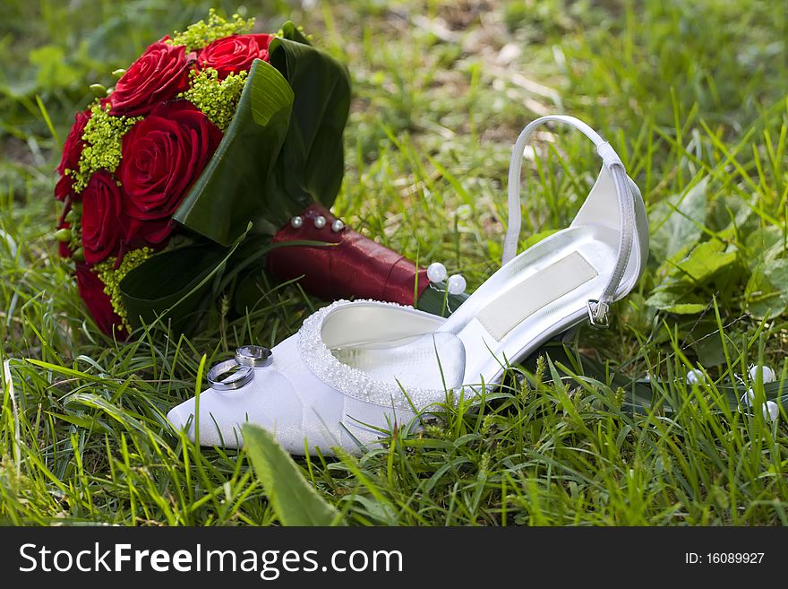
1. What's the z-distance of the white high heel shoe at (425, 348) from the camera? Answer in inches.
Roughly 27.7 inches.
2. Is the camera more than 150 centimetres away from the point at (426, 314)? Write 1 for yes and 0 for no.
0
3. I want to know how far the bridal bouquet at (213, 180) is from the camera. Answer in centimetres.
About 66.4 centimetres from the camera.
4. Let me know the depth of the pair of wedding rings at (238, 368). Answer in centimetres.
66.5 centimetres.
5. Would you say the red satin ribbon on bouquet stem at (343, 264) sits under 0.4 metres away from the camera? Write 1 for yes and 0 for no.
0
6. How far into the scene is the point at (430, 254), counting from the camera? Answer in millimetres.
It's roughly 802 millimetres from the lens.
